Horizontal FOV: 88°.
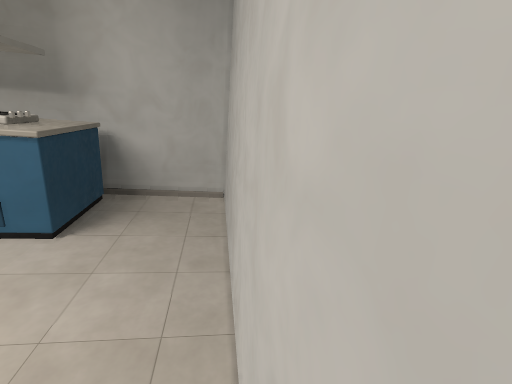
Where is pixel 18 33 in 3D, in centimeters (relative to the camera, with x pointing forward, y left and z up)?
(288.2, 257.1, 171.6)

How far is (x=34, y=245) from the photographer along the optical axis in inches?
86.86

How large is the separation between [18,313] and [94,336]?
51.5 cm

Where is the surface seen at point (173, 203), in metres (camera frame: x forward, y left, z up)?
(3.378, 1.047, -0.146)

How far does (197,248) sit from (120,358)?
111.6 cm

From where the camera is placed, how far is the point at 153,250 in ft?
7.483

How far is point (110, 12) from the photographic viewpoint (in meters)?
2.937

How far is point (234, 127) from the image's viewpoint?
85.24 inches

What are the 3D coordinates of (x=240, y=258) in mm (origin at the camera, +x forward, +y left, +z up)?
(1360, 79, -340)

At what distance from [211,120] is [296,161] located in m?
3.141

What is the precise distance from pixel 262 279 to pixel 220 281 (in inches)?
50.79

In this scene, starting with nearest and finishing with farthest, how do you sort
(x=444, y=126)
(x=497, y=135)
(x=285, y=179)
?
1. (x=497, y=135)
2. (x=444, y=126)
3. (x=285, y=179)

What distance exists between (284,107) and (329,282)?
38.9 centimetres

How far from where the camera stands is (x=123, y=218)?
2.839 meters

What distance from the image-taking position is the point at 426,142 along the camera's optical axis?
0.609 ft

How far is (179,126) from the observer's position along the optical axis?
339.9 cm

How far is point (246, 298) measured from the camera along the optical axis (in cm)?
108.0

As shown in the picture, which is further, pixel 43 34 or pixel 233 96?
pixel 43 34

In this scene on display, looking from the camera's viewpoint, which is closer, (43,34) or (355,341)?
(355,341)

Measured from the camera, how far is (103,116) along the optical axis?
324.3cm

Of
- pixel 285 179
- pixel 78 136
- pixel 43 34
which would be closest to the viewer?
pixel 285 179

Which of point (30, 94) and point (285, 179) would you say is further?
point (30, 94)

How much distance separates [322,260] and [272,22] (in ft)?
2.270
